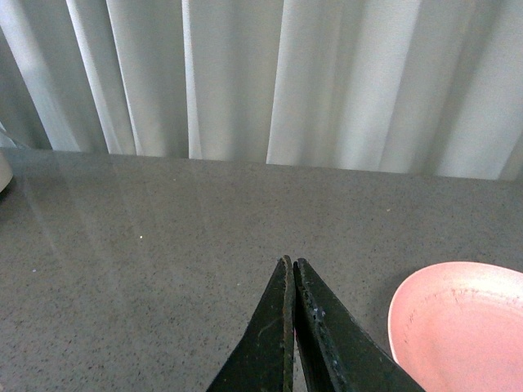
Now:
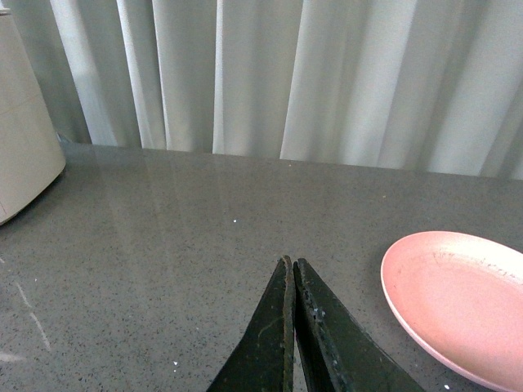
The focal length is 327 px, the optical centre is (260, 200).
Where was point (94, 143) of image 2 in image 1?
[54, 148]
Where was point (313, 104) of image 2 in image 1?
[302, 101]
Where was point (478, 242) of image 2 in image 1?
[509, 275]
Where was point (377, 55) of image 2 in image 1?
[379, 40]
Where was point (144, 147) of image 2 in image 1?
[110, 152]
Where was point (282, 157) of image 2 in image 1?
[268, 161]
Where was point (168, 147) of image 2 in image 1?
[138, 152]
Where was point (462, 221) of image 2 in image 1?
[484, 242]
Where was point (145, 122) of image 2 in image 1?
[110, 125]
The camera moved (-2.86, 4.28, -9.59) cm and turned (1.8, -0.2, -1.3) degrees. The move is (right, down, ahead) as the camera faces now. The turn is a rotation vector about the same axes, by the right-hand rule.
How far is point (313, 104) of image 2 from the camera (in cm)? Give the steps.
Same point in image 1: (302, 101)
Lens distortion: small
With the camera's turn undone = (302, 101) rotated by (-1.8, 0.2, 1.3) degrees = (305, 113)
Shift in y = 113 - 104 = 9 px, too small to triangulate
Estimated depth ≈ 65.0 cm
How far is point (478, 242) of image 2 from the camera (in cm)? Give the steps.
Same point in image 1: (509, 275)
Lens distortion: small
With the camera's turn undone = (509, 275) rotated by (-1.8, 0.2, 1.3) degrees = (511, 292)
Shift in y = 292 - 242 = 50 px
Pixels from centre = 292 - 200 = 92 px
Depth = (focal length · move down - pixels from centre · move ahead) / shift = (327 · 4.28 - 92 · (-9.59)) / 50 = (1399.56 - (-882.28)) / 50 = 2281.84 / 50 = 45.6 cm
